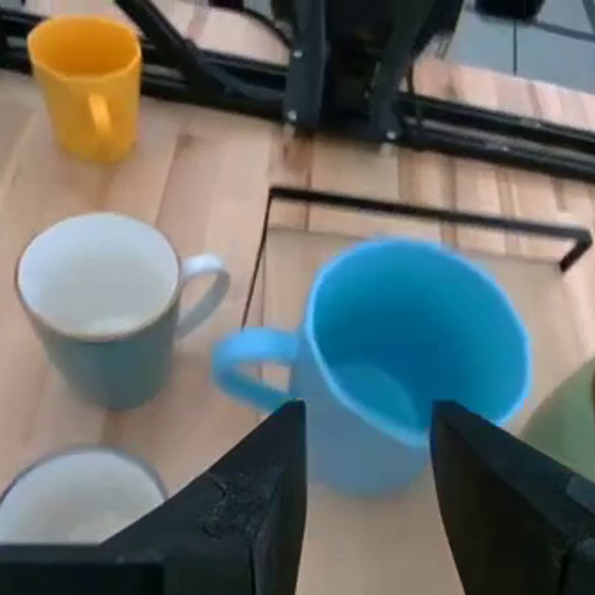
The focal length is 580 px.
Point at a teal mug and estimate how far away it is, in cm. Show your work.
Position in the image: (105, 274)
Edge pixels: (59, 367), (154, 230)
Span in pixels = √((154 − 59)² + (367 − 230)²) = 167 px
Physical span ≈ 10.3 cm
Distance = focal length × physical span ÷ span in pixels = 580 × 10.3 ÷ 167 = 35.8 cm
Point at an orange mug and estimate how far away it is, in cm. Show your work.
Position in the image: (86, 55)
Edge pixels: (43, 89), (139, 89)
Span in pixels = 139 − 43 = 96 px
Physical span ≈ 7.5 cm
Distance = focal length × physical span ÷ span in pixels = 580 × 7.5 ÷ 96 = 45.3 cm
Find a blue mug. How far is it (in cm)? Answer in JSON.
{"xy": [409, 338], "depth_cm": 27.5}
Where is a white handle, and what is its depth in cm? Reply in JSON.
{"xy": [201, 265], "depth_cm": 37.9}
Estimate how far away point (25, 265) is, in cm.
33.1
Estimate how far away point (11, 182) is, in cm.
50.4
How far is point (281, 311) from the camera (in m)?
0.318
